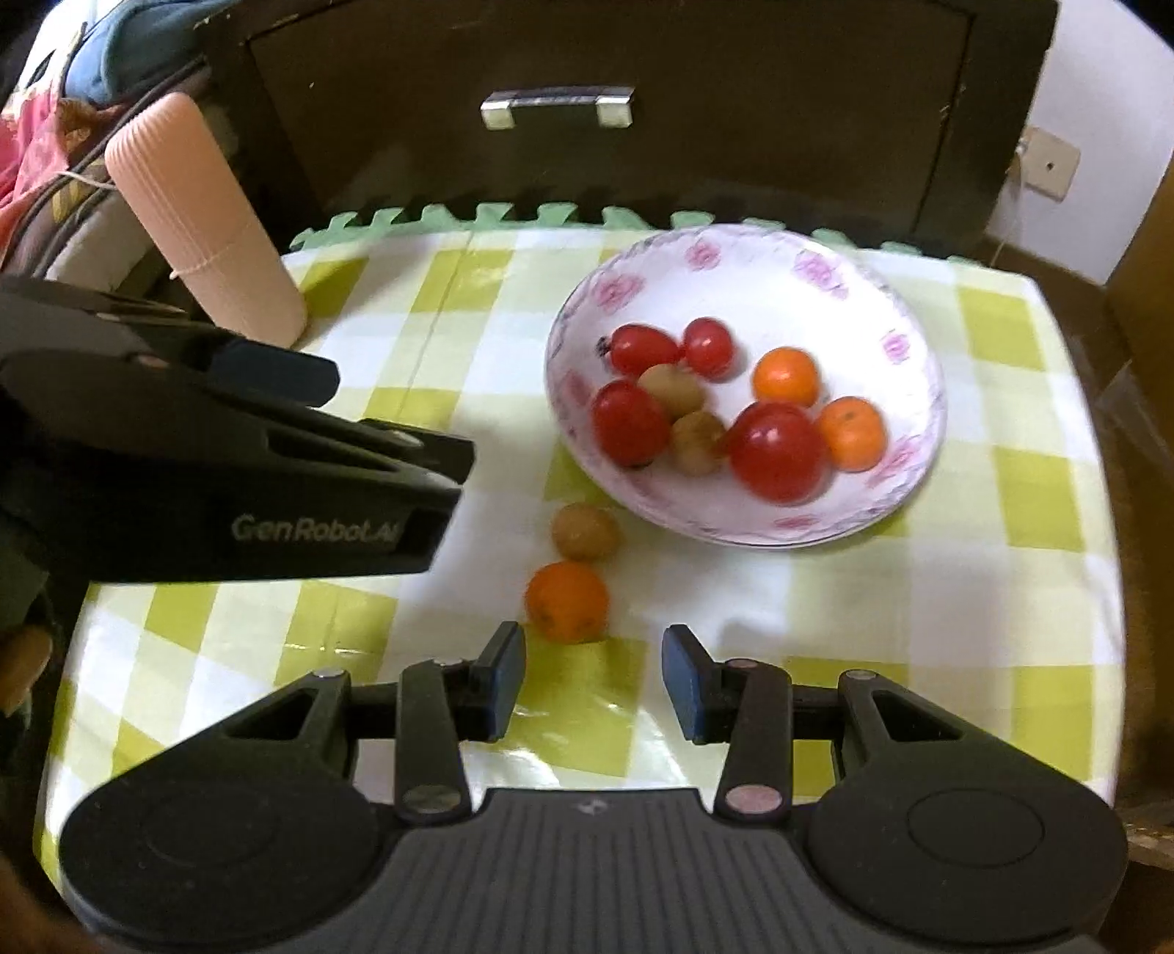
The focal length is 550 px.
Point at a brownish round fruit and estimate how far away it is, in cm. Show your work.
Pixel: (585, 530)
Endpoints: (549, 533), (620, 533)
Size in the image = 620 − 549 = 71 px
Physical size ≈ 2.9 cm
Distance from the camera = focal length × physical size ÷ size in the image = 550 × 2.9 ÷ 71 = 22.5 cm
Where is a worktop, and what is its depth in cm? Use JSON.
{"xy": [1028, 368], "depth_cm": 24.0}
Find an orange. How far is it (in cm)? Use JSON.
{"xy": [567, 600], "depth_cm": 20.5}
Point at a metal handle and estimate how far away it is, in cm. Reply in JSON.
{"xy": [560, 97], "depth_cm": 25.2}
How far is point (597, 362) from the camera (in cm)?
26.0
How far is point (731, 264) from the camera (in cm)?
27.3
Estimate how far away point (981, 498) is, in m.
0.220
